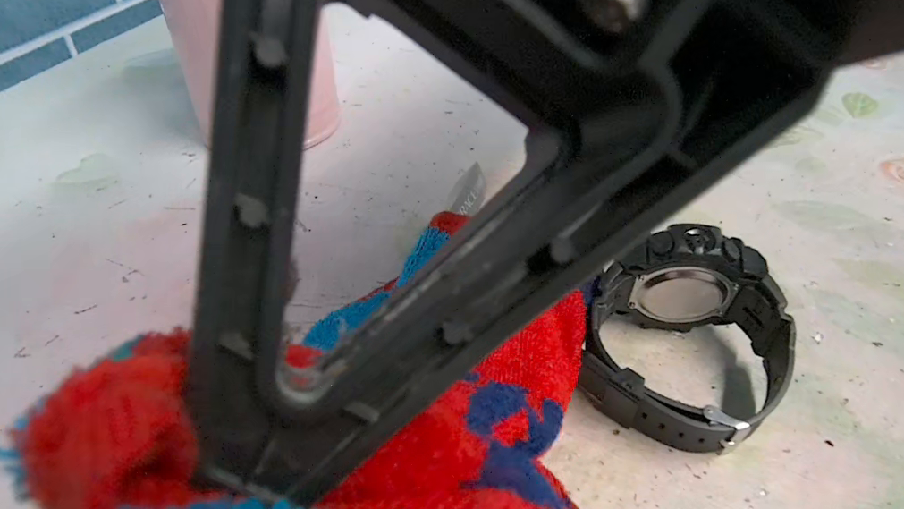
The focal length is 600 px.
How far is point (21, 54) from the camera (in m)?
0.48
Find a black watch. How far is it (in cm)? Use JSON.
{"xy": [690, 278], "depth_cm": 22.5}
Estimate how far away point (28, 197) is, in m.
0.34
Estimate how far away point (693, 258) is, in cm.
21.9
